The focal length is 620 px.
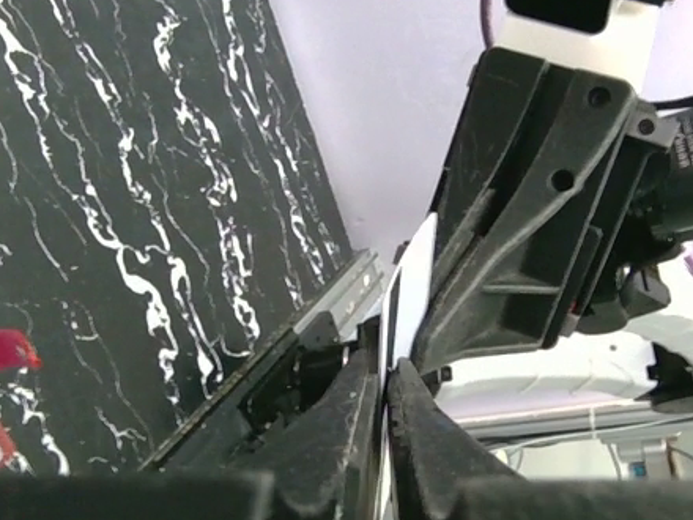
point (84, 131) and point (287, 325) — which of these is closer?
point (84, 131)

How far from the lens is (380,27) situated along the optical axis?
0.749 meters

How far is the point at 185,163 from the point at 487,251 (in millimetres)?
384

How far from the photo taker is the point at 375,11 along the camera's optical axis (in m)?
0.744

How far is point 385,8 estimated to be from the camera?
0.740 meters

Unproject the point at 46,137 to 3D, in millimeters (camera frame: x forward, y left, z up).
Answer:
(397, 185, 75)

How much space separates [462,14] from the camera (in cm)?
71.7

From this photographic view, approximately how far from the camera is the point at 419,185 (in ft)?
2.642

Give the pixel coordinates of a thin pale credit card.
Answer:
[396,303]

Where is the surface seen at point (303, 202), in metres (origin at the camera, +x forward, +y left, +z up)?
(0.707, 0.048, 0.064)

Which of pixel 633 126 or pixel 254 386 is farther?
pixel 254 386

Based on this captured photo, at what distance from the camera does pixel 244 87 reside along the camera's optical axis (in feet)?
2.096

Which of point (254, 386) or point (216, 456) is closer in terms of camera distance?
point (216, 456)

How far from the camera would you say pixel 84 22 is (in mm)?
449

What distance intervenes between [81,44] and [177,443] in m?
0.286

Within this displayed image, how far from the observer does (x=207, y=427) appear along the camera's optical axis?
18.65 inches

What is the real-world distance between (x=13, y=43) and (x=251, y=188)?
25.2cm

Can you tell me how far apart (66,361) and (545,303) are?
28.7cm
